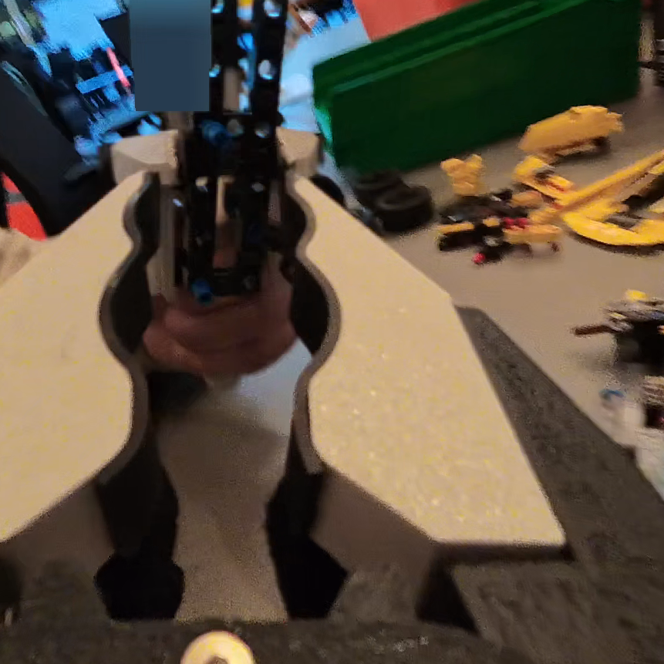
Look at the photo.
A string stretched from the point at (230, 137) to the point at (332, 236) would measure 7 cm.
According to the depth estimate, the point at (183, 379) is 41 cm from the camera.
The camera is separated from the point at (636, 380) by 31 cm.
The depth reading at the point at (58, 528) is 6 cm.
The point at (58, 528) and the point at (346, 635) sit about 3 cm from each other.
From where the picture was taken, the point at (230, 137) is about 16 cm away.
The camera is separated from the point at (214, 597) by 27 cm.
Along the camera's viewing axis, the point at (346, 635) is 6 cm out.
